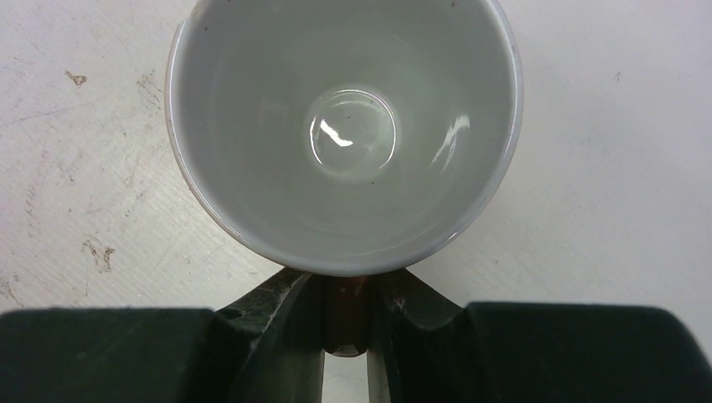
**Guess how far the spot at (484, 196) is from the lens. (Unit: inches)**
3.4 inches.

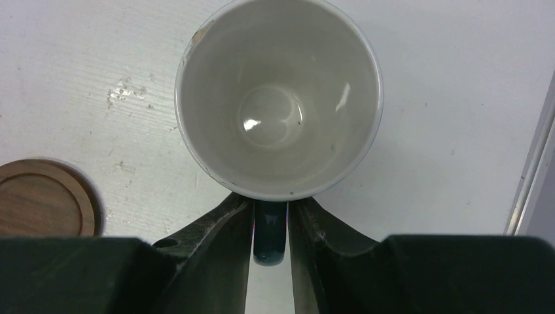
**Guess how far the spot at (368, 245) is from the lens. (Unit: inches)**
2.9 inches.

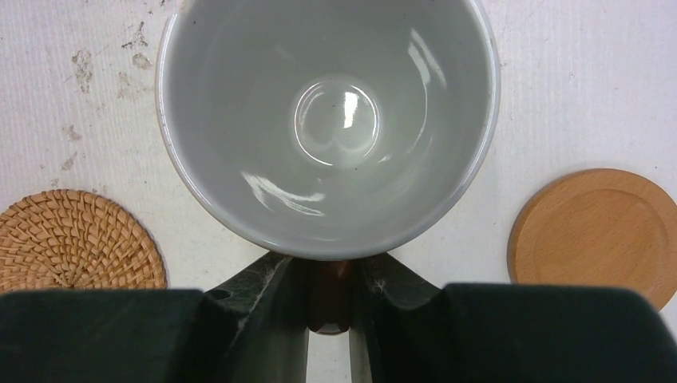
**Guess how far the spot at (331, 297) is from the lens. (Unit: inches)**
4.5 inches.

